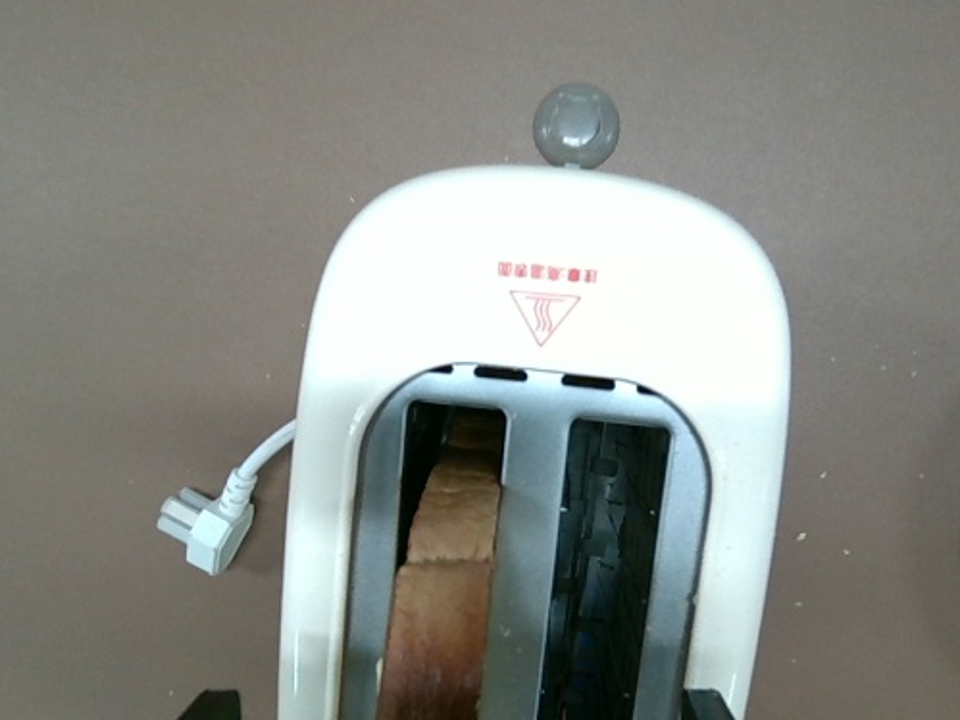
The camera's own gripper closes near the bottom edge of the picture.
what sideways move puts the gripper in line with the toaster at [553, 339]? 2.1 cm to the right.
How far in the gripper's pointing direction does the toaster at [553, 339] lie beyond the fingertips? 2.4 cm.
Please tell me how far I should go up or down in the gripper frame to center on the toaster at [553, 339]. 8.1 cm up.
